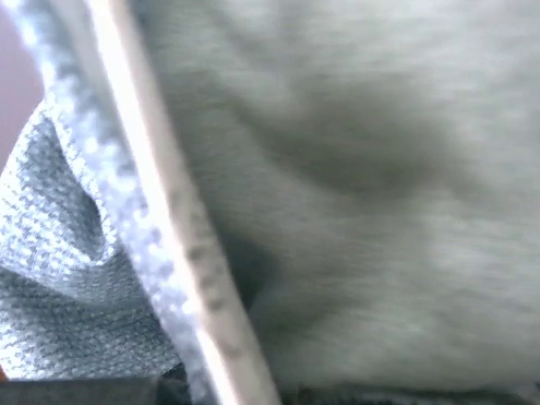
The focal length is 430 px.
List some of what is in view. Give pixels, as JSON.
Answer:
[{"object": "pillowcase", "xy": [45, 259]}, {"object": "pillow", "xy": [416, 182]}]

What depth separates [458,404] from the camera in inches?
1.20

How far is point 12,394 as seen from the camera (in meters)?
0.033

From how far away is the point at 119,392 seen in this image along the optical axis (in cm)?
3.2

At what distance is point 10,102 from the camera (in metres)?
0.490

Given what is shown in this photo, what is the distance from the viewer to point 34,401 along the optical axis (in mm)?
32

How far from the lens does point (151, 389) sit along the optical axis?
0.033m

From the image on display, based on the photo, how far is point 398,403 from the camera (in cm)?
3.1

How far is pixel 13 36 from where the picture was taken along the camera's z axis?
17.45 inches
